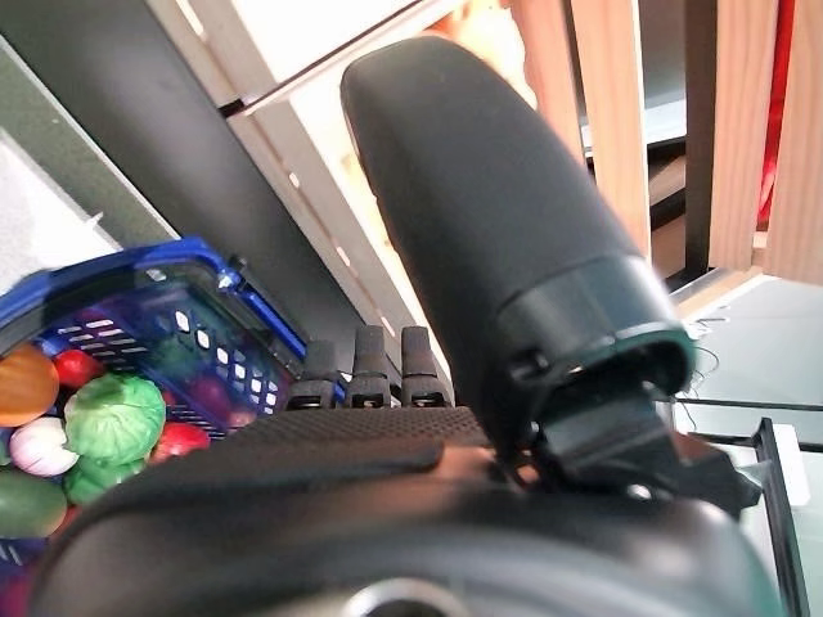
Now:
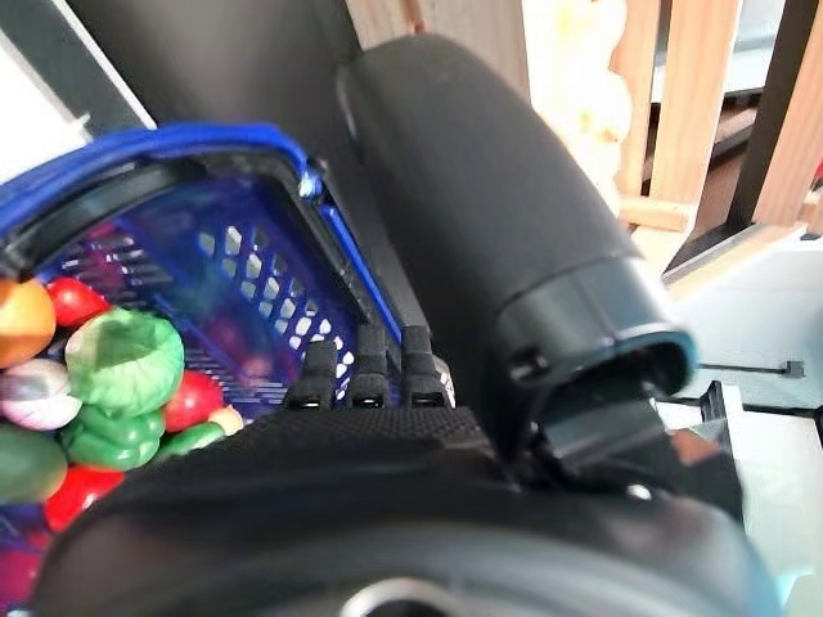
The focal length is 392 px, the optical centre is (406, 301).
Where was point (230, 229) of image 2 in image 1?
[178, 313]
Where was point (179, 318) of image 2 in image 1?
[160, 379]
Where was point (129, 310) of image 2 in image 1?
[117, 374]
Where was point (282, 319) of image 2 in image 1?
[237, 380]
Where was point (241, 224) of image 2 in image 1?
[184, 309]
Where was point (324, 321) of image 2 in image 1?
[270, 382]
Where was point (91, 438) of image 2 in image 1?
[87, 483]
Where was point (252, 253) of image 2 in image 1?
[199, 330]
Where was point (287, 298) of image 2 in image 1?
[236, 364]
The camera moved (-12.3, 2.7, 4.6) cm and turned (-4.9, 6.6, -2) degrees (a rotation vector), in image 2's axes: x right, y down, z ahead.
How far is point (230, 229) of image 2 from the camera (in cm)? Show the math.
Same point in image 1: (178, 313)
Lens distortion: small
Corrected for the turn = (178, 313) rotated by (4.9, -6.6, 2) degrees = (113, 270)
Parallax in x = 113 − 230 = -117 px
Pixels from centre = 113 − 406 = -293 px
Depth = (focal length × move right − pixels from centre × move ahead) / parallax = (392 × (-12.3) − (-293) × 4.6) / (-117) = (-4821.6 − (-1347.8)) / (-117) = -3473.8 / (-117) = 29.7 cm
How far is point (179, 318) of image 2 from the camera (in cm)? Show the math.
Same point in image 1: (160, 379)
Lens distortion: small
Corrected for the turn = (160, 379) rotated by (4.9, -6.6, 2) degrees = (93, 340)
Parallax in x = 93 − 179 = -86 px
Pixels from centre = 93 − 406 = -313 px
Depth = (focal length × move right − pixels from centre × move ahead) / parallax = (392 × (-12.3) − (-313) × 4.6) / (-86) = (-4821.6 − (-1439.8)) / (-86) = -3381.8 / (-86) = 39.3 cm
